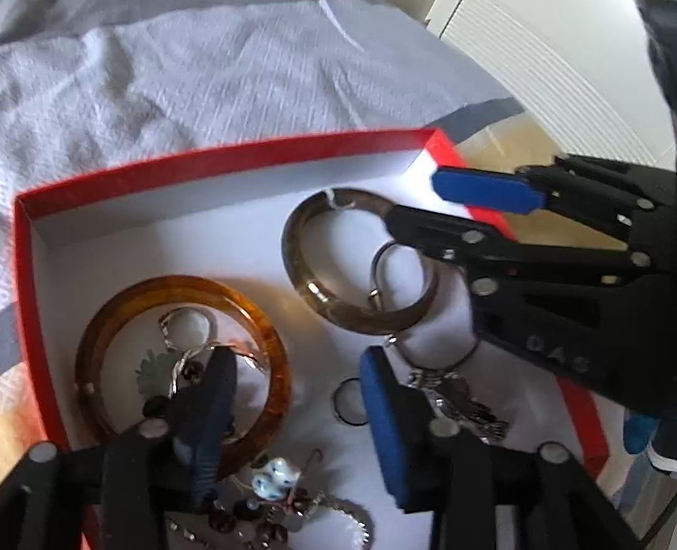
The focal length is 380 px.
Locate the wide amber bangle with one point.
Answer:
(99,335)

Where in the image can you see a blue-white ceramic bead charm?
[277,481]

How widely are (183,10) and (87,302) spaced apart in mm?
245

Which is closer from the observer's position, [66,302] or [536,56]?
[66,302]

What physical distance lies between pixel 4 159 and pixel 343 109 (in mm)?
195

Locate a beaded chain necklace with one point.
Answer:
[305, 534]

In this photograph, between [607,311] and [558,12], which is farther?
[558,12]

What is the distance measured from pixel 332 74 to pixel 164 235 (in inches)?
6.57

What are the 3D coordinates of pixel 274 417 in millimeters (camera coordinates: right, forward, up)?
(-20, 119, -47)

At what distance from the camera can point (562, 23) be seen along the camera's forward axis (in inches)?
26.93

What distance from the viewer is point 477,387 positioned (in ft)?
0.575

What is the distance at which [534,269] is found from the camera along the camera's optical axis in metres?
0.111

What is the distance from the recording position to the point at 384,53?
28.7cm

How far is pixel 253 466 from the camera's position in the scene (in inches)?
4.70

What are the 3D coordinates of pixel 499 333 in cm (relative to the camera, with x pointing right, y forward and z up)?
(4.6, 10.1, -1.7)

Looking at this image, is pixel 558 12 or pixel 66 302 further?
pixel 558 12

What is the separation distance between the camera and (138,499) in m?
0.054

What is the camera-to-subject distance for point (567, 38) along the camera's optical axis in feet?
2.288

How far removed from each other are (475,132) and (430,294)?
0.172 m

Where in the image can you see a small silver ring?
(350, 402)

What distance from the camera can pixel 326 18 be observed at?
11.43 inches
